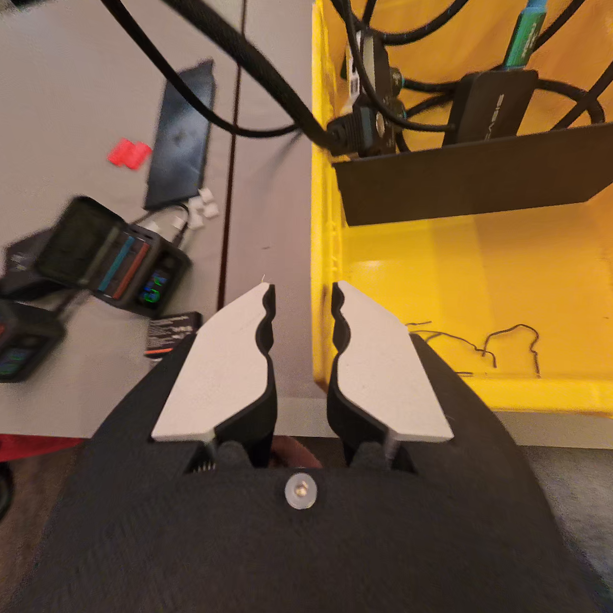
Prompt: Camera-to-surface at (224, 223) range, in inches? Leave out the unit.
Response: 11.4

Prompt: need distance the surface at (224, 223) to the surface at (559, 19)
(Unit: inches) Leave out the unit.
Response: 12.1

Prompt: What's the z-distance of the surface at (504, 433) from the camera, in inches? Leave out the unit.
Response: 2.5

Prompt: I'd like to know which is nearer the camera: the surface at (559, 19) or the surface at (573, 575).
Response: surface at (573, 575)

Prompt: Answer this for the image: the surface at (64, 221) closer to the camera than the surface at (501, 179)?
Response: no

Prompt: What's the 3D distance the surface at (573, 575) to the surface at (303, 273), in inches? Leave out the unit.
Response: 8.6

Prompt: What is the distance between the camera and the surface at (303, 273), in inches? Leave out the unit.
Response: 9.6

